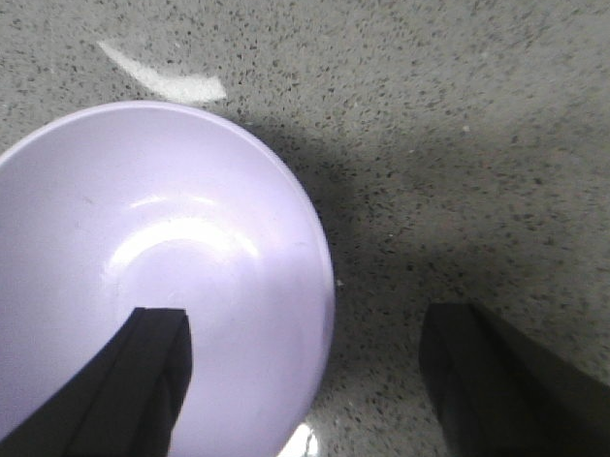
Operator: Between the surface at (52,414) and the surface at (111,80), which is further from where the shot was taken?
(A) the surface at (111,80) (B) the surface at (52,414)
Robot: (A)
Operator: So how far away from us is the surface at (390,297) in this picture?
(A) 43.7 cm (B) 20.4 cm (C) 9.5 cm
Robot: (B)
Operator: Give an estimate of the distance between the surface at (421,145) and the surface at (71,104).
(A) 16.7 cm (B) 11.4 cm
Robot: (A)
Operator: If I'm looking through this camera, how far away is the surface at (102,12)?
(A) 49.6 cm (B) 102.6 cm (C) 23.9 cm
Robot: (C)
